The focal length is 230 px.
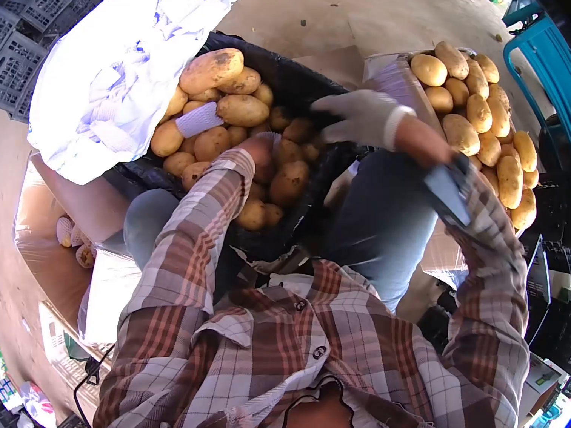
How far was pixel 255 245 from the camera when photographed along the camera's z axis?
15.44 inches

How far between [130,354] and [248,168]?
296mm

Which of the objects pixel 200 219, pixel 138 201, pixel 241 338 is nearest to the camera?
pixel 241 338

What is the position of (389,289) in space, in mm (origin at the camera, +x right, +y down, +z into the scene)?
(172, 122, 341)

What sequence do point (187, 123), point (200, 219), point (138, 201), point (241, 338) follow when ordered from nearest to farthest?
point (241, 338), point (200, 219), point (138, 201), point (187, 123)

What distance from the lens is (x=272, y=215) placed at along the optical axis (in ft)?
1.466

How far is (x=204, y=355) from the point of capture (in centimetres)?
16.7

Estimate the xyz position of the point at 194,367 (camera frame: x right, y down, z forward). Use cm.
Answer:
(-7.2, 12.3, 14.6)

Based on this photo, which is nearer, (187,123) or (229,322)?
(229,322)

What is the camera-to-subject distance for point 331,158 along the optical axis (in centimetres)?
38.9

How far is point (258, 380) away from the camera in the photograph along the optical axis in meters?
0.151

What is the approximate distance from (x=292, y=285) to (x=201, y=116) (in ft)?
1.276

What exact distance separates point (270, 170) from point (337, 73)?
1.568 feet

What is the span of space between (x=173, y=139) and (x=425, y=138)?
0.470 metres

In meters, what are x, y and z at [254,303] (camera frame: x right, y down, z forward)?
(-0.040, 0.120, 0.293)

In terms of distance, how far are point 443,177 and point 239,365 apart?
254 mm

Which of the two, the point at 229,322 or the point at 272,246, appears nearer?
the point at 229,322

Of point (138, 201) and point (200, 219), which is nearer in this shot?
point (200, 219)

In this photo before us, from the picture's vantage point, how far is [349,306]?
24.8cm

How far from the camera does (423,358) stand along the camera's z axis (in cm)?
15.5

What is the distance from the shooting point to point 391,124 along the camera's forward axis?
21.9cm

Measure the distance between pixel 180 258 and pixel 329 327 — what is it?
17.5 centimetres

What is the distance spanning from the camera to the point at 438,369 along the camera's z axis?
132 millimetres
